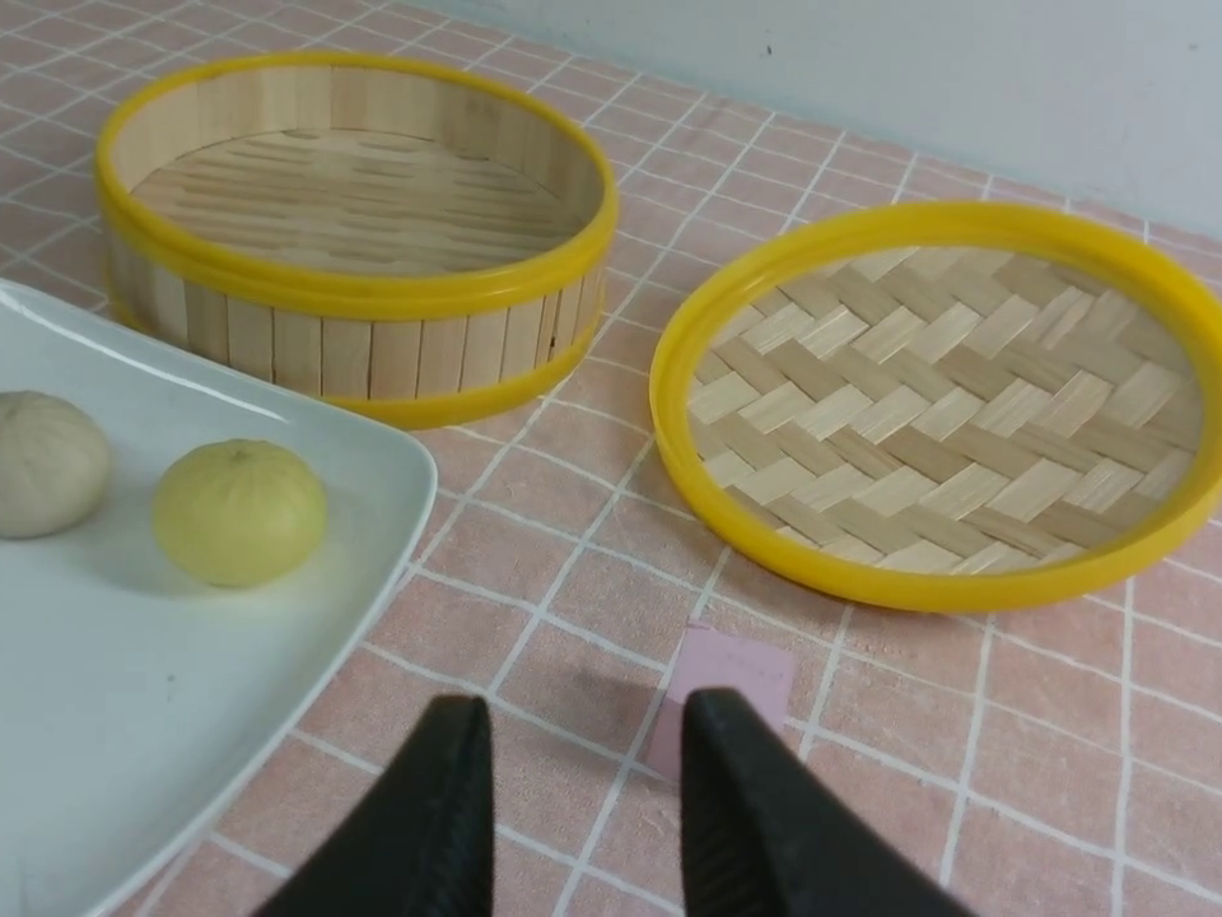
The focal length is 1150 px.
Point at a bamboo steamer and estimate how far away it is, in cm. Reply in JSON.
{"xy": [357, 205], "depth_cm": 55.1}
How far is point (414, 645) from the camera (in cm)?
38.2
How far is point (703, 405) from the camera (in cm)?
49.1
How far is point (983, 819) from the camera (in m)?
0.35
